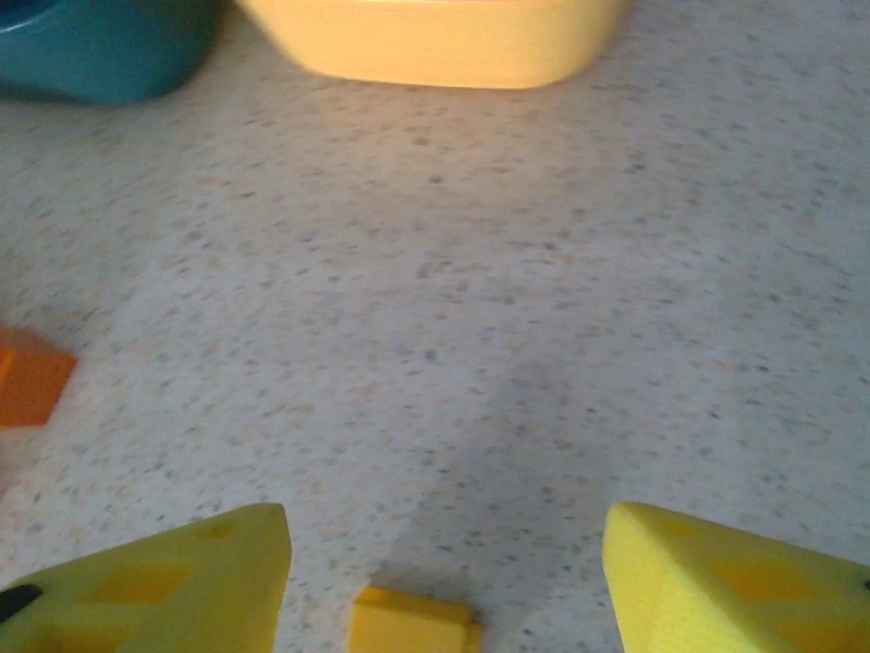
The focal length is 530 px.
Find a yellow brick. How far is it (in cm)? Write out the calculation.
Pixel: (413, 625)
Endpoints: (350, 619), (473, 619)
Size in the image = 473 - 350 = 123 px
Real size ≈ 4.1 cm
Distance = focal length * real size / size in the image = 530 * 4.1 / 123 = 17.7 cm
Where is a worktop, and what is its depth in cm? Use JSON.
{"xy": [517, 314], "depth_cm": 19.4}
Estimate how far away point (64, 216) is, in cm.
23.1
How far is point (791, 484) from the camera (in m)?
0.172
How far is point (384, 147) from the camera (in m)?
0.211
